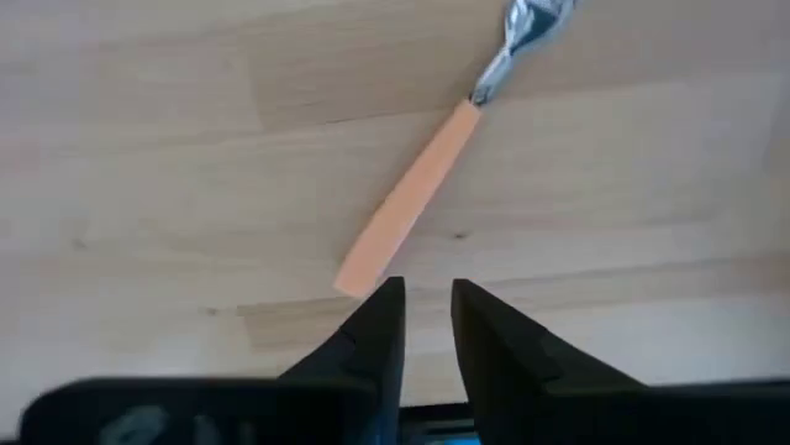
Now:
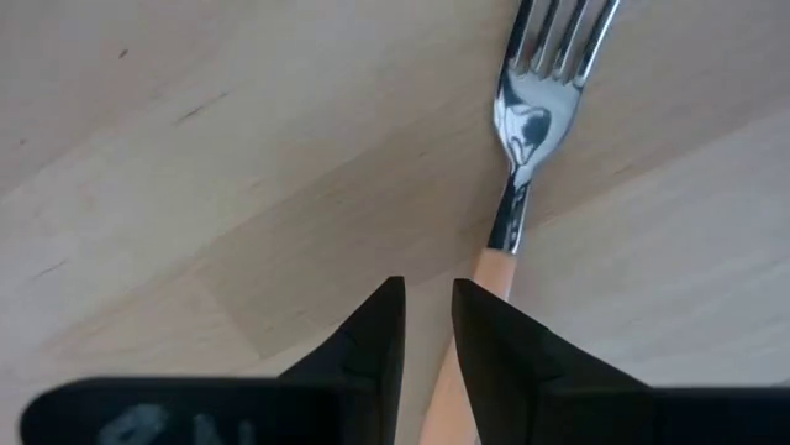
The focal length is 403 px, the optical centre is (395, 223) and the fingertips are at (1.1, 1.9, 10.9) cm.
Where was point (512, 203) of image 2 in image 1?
[495, 73]
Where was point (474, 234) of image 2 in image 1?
[461, 88]
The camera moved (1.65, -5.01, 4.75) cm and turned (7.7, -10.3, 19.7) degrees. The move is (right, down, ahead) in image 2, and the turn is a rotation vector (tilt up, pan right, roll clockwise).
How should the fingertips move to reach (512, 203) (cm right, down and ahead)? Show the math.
In image 1: (495, 73)
Lens distortion: small
Corrected for the turn = (495, 73) rotated by (-7.7, 10.3, -19.7) degrees = (519, 88)
Disparity in y = 88 - 203 = -115 px
Pixels from centre = 88 - 223 = -135 px
Depth = (focal length * move down - pixels from centre * move ahead) / disparity = (403 * (-5.01) - (-135) * 4.75) / (-115) = (-2019.03 - (-641.25)) / (-115) = -1377.78 / (-115) = 12.0 cm
Right of the camera = (x - centre x) * depth / focal length = (512 - 395) * 12.0 / 403 = 3.5 cm
Down from the camera = (y - centre y) * depth / focal length = (203 - 223) * 12.0 / 403 = -0.6 cm
From the fingertips = (right, down, depth) - fingertips = (3.5, -0.6, 12.0) - (1.1, 1.9, 10.9) = (2.4, -2.5, 1.1) cm
If I closed now, would that point be between the fingertips? no
